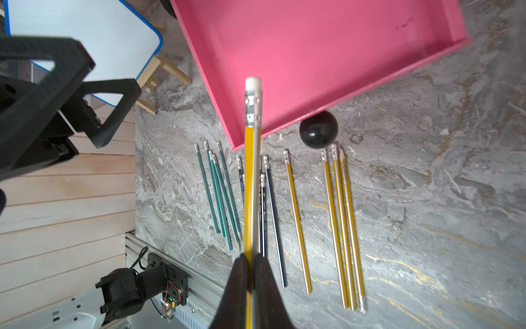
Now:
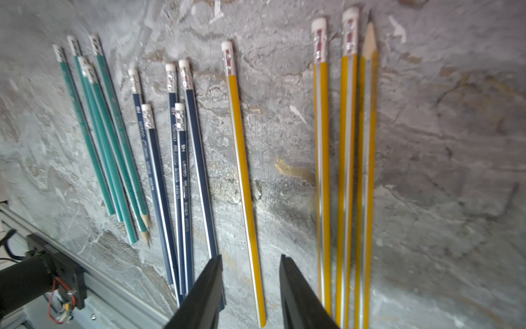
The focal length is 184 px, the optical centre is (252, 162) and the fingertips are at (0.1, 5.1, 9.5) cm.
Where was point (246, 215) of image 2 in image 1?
[297, 228]
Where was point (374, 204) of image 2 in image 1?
[355, 219]
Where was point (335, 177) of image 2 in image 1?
[337, 207]
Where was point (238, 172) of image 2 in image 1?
[292, 206]
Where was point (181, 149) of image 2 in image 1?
[263, 195]
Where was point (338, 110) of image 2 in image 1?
[334, 178]
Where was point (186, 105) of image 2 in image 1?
[266, 175]
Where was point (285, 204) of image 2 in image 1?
[316, 221]
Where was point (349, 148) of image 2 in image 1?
[340, 194]
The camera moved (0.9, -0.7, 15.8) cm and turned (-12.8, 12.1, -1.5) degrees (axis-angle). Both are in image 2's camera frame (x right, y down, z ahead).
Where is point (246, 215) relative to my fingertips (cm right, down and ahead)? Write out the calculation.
In image 1: (297, 228)
Lens distortion: small, but non-square pixels can throw off triangulation
Depth by eye ≈ 13.0 cm
Right of the camera ≈ -0.4 cm
Down from the camera ≈ 3.5 cm
Offset = (right, down, depth) - fingertips = (-0.4, 3.5, 13.0) - (0.1, 5.1, 9.5) = (-0.5, -1.6, 3.5) cm
Is that point where the fingertips would close? no
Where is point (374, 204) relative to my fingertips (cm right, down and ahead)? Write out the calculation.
In image 1: (355, 219)
Lens distortion: small
Corrected for the turn = (355, 219) rotated by (12.8, -12.1, 1.5) degrees = (305, 175)
Disparity in x = 305 - 374 = -69 px
Pixels from centre = 305 - 252 = 53 px
Depth = (focal length * move right - pixels from centre * move ahead) / disparity = (184 * 0.9 - 53 * 15.8) / (-69) = (165.6 - 837.4) / (-69) = -671.8 / (-69) = 9.7 cm
Right of the camera = (x - centre x) * depth / focal length = (374 - 252) * 9.7 / 184 = 6.4 cm
Down from the camera = (y - centre y) * depth / focal length = (204 - 162) * 9.7 / 184 = 2.2 cm
Offset = (right, down, depth) - fingertips = (6.4, 2.2, 9.7) - (0.1, 5.1, 9.5) = (6.3, -2.9, 0.2) cm
Is that point where the fingertips would close? no
